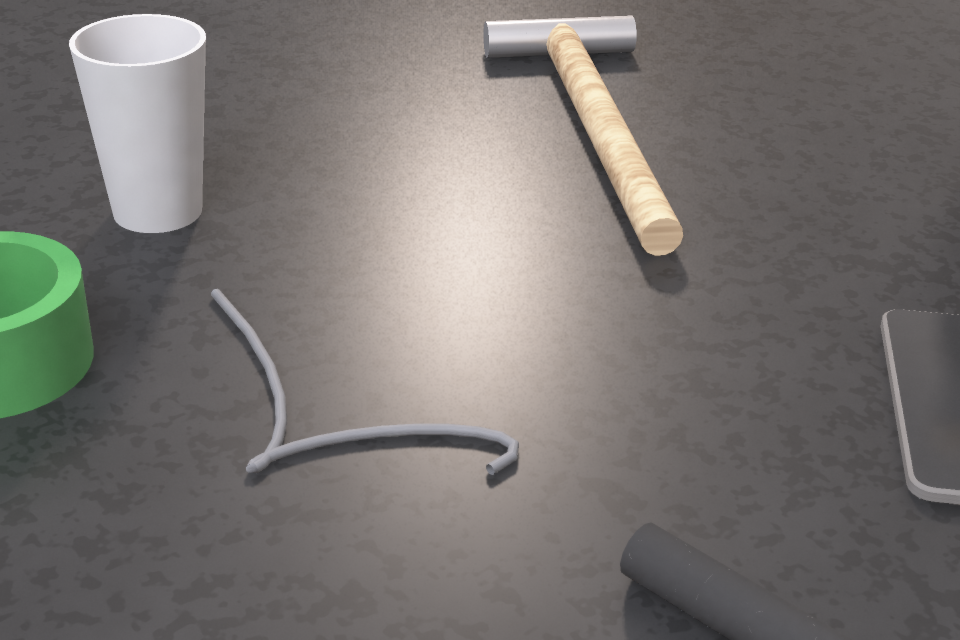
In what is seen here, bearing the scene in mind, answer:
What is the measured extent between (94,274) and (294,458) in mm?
204

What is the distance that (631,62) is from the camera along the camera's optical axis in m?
1.063

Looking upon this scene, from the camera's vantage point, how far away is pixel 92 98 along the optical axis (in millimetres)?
793

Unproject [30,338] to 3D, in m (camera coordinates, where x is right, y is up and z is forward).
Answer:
(-0.212, -0.009, 0.679)

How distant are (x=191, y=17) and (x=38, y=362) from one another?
1.642ft

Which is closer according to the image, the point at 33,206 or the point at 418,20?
the point at 33,206

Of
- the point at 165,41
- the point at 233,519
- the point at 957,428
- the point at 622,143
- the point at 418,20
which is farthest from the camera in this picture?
the point at 418,20

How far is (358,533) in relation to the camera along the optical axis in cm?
62.8

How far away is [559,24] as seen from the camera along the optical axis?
1.055 meters

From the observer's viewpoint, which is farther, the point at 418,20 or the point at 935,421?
the point at 418,20

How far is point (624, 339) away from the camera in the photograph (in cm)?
75.9

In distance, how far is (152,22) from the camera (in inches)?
32.77

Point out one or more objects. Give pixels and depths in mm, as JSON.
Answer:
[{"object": "cup", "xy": [146, 115], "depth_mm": 791}]

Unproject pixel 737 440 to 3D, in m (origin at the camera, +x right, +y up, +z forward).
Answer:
(0.123, -0.058, 0.689)

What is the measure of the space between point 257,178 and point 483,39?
254mm

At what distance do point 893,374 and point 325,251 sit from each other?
1.053 ft

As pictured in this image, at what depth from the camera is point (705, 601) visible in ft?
1.875

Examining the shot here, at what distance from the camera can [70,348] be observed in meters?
0.703
